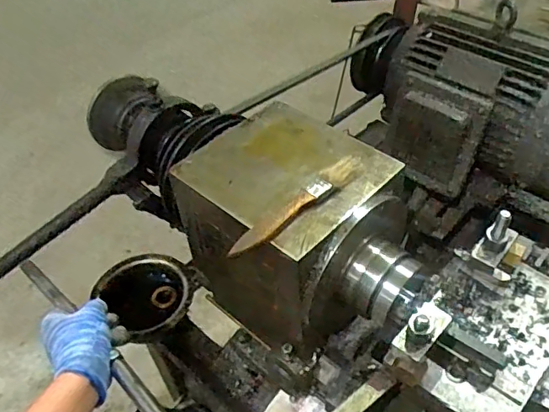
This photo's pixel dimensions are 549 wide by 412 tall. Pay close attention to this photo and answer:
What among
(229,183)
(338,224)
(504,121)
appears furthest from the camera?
(504,121)

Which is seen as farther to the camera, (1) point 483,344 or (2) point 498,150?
(2) point 498,150

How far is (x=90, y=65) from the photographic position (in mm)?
1212

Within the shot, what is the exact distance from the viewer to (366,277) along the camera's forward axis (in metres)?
0.45

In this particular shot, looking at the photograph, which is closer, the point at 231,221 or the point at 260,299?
the point at 231,221

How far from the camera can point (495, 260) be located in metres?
0.48

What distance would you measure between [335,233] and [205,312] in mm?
1307

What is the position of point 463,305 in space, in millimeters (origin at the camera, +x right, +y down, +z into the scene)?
(181, 95, 481)

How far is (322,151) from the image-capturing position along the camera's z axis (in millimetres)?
511

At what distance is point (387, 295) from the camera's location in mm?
448

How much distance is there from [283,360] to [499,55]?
0.46m

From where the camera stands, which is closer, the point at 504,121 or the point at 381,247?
the point at 381,247

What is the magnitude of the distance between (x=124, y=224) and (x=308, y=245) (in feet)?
2.96

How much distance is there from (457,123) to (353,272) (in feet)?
0.85

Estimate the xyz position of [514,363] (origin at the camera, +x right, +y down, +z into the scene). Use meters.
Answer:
(0.210, 0.138, 0.439)

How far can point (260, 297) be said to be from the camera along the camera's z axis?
1.720 feet

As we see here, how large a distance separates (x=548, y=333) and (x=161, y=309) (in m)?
0.48

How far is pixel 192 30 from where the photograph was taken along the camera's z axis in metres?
1.66

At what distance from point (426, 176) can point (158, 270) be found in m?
0.40

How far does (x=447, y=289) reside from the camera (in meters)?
0.49

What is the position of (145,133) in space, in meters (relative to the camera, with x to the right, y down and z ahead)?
(-0.155, -0.088, 0.623)

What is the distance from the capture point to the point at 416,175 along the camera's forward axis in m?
0.70

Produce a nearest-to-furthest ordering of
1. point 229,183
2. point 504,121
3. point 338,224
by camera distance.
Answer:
point 338,224
point 229,183
point 504,121
